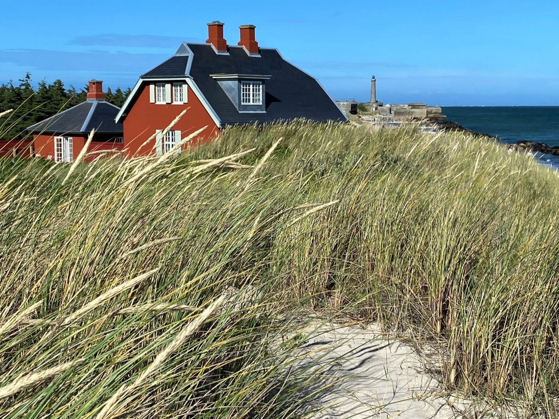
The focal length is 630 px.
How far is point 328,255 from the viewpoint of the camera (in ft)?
13.4

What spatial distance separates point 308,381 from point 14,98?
110 feet

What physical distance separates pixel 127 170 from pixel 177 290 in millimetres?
1293

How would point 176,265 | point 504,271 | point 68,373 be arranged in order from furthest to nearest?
point 504,271
point 176,265
point 68,373

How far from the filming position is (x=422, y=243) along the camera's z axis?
381 cm

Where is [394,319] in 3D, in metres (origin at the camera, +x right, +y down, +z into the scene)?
(0.67, 0.64, 3.69)

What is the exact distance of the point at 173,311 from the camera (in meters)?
2.17

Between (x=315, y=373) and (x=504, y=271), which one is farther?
(x=504, y=271)

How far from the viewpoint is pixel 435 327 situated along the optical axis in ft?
11.6

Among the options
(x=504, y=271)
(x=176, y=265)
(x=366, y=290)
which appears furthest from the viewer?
(x=366, y=290)

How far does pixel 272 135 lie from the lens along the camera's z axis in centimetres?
1110

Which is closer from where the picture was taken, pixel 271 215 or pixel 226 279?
pixel 226 279

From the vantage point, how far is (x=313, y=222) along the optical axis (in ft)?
13.9

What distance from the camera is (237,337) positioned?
6.91 ft

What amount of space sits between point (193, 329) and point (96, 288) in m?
1.35

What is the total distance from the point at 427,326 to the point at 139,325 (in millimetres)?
2059

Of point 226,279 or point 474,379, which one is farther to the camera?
point 474,379

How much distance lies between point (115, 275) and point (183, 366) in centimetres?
54

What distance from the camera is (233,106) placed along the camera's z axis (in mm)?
27639

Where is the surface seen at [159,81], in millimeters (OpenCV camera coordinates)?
(-5399, -5774, 28732)

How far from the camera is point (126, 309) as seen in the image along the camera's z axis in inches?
49.6

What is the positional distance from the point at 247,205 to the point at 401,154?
15.5 feet

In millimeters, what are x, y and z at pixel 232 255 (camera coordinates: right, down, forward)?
(-220, 213, 2975)
